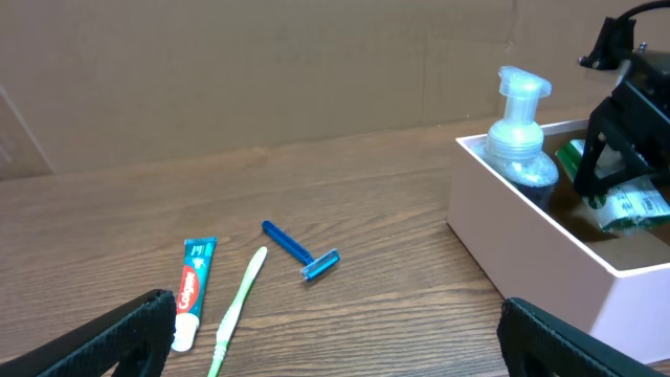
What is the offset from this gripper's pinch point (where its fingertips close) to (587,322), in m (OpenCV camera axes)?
(0.149, 0.044, 0.102)

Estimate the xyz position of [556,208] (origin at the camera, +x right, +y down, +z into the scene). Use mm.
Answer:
(241, 21, 368)

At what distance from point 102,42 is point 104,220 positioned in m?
0.260

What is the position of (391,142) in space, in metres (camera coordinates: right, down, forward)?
(0.093, -0.079, 0.574)

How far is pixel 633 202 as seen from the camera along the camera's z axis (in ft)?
0.905

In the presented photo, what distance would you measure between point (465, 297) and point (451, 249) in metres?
0.062

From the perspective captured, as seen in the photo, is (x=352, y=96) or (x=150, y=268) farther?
(x=352, y=96)

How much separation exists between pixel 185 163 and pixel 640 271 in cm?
58.6

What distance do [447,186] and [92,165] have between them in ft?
1.927

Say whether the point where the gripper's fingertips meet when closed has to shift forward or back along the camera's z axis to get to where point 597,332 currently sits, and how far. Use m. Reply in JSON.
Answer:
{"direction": "forward", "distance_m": 0.103}

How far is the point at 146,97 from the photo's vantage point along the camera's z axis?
537 millimetres

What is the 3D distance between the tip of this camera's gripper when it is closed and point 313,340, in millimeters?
199

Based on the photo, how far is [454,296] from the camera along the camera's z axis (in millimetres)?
297

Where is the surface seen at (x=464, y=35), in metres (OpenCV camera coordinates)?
(0.209, -0.252, 0.549)

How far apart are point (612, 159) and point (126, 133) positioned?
0.649 meters

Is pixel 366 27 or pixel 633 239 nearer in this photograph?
pixel 633 239

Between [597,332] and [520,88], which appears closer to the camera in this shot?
[597,332]

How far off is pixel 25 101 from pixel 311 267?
53.5 centimetres

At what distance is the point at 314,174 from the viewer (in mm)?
506

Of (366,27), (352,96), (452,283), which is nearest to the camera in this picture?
(452,283)

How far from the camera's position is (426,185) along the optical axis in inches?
17.83

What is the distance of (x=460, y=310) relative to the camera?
0.285 meters

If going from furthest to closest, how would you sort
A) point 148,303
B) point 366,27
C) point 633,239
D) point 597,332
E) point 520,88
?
point 366,27 → point 633,239 → point 520,88 → point 597,332 → point 148,303

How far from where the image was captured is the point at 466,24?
541mm

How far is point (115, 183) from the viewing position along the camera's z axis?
54.2 centimetres

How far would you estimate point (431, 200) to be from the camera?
0.423 m

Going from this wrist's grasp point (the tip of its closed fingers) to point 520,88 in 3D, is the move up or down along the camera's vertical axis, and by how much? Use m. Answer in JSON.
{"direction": "up", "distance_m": 0.111}
